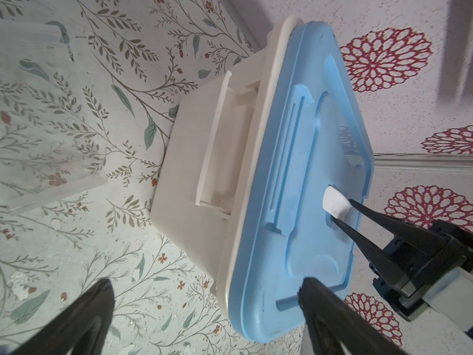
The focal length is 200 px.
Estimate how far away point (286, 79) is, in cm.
14.4
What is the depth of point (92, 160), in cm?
22.4
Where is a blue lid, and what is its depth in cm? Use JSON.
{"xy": [316, 152], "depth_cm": 18.9}
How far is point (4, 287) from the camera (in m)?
0.183
